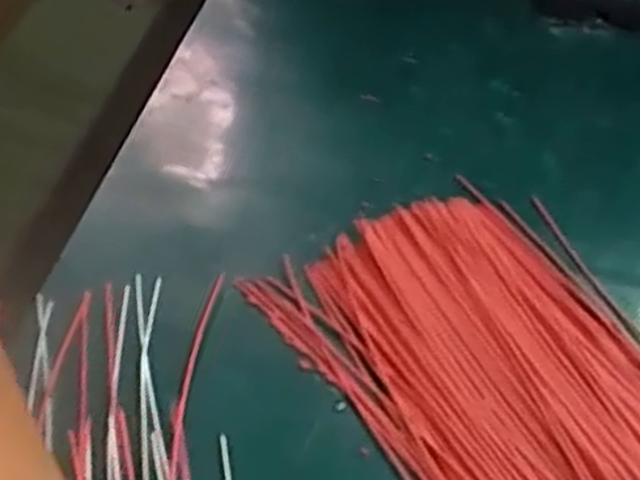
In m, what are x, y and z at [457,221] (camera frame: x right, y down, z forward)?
(0.057, -0.008, 0.396)

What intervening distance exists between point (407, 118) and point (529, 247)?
0.315ft

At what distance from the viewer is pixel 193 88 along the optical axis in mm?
456

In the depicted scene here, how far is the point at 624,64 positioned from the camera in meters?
0.51

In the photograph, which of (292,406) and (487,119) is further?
(487,119)

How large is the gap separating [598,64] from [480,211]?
14.2cm

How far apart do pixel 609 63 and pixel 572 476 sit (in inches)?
10.23

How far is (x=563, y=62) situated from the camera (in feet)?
1.66

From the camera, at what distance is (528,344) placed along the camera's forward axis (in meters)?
0.36

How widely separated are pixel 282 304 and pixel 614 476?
138 mm

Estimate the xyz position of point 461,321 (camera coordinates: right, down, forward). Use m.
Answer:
(0.055, 0.031, 0.369)

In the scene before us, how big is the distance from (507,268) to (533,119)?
4.47 inches

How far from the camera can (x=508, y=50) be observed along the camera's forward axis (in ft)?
1.65

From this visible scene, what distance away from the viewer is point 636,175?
1.457ft

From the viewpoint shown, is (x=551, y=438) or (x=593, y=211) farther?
(x=593, y=211)

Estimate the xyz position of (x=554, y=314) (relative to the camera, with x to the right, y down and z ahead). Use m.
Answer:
(0.092, 0.029, 0.375)

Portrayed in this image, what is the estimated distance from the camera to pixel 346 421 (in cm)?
34.7

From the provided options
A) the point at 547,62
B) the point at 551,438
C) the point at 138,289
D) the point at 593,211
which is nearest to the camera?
the point at 551,438

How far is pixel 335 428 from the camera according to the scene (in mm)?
346

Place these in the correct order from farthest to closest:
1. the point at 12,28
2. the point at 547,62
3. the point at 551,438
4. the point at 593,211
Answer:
the point at 12,28 > the point at 547,62 > the point at 593,211 > the point at 551,438

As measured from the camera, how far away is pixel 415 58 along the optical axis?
1.615 ft

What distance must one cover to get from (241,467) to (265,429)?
17 millimetres

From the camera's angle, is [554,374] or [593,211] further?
[593,211]
